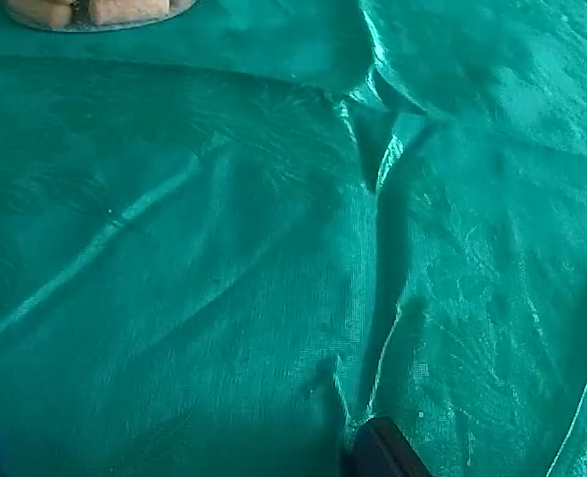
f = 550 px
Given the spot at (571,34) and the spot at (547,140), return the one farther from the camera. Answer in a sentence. That would be the spot at (571,34).
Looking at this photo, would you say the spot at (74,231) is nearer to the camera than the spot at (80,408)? No.
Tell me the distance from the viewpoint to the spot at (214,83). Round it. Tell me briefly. About 21 cm from the camera.
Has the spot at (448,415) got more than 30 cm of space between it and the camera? No.
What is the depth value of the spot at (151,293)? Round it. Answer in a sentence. I'd say 14 cm.
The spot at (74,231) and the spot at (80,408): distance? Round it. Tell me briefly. approx 6 cm
